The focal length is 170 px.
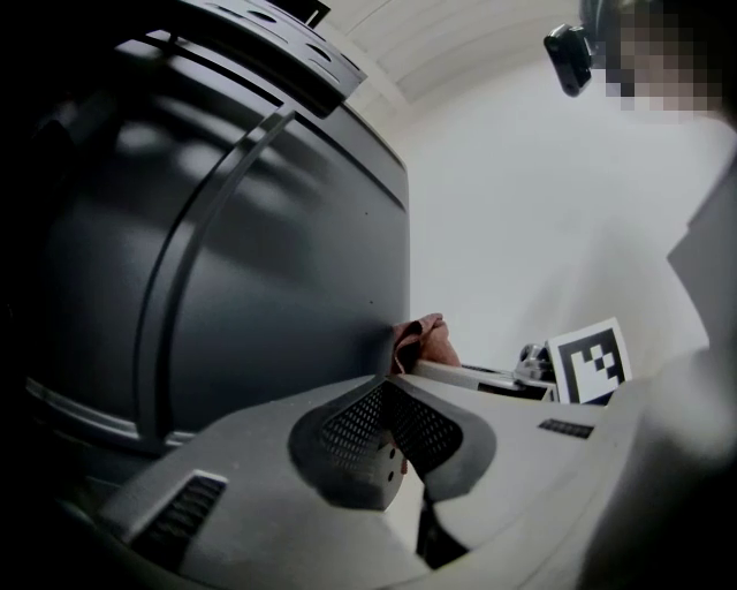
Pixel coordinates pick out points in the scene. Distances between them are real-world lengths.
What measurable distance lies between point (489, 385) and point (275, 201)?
0.745ft

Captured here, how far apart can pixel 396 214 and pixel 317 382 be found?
259 mm

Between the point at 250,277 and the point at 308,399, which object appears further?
the point at 250,277

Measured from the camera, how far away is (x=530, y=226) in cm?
32.8

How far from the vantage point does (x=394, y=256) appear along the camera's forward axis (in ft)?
0.80

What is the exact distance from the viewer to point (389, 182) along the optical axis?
0.27m

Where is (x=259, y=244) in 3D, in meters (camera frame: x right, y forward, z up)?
(-0.084, 0.113, 0.035)

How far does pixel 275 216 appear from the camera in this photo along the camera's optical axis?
0.12 metres

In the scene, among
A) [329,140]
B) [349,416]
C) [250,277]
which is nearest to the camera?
[349,416]

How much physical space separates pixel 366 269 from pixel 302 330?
0.10 meters

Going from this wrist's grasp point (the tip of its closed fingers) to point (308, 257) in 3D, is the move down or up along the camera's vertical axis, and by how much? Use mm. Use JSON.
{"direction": "up", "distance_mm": 84}

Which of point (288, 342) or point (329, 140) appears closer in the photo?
point (288, 342)

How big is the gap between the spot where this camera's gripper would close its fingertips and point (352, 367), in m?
0.06

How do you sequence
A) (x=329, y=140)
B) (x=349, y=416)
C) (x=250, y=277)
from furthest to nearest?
(x=329, y=140) → (x=250, y=277) → (x=349, y=416)

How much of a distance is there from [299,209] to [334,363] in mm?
144

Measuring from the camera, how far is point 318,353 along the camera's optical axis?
5.62 inches

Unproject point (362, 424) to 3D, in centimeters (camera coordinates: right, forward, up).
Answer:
(-0.6, 8.1, -7.2)

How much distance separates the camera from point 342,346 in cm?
15.6

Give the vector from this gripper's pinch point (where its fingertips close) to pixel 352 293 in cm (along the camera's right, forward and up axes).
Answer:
(-2.9, 6.8, 5.3)

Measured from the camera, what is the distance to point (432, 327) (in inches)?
6.70

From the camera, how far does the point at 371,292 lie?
198mm

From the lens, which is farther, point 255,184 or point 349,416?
point 255,184

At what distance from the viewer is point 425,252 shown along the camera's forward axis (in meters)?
0.51

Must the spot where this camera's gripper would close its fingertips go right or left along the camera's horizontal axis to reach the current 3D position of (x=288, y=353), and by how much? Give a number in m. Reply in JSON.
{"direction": "left", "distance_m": 0.072}

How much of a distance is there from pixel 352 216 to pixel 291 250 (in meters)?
0.09

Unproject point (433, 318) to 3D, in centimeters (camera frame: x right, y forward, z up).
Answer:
(6.4, 17.7, -2.8)

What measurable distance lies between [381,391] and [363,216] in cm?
19.1
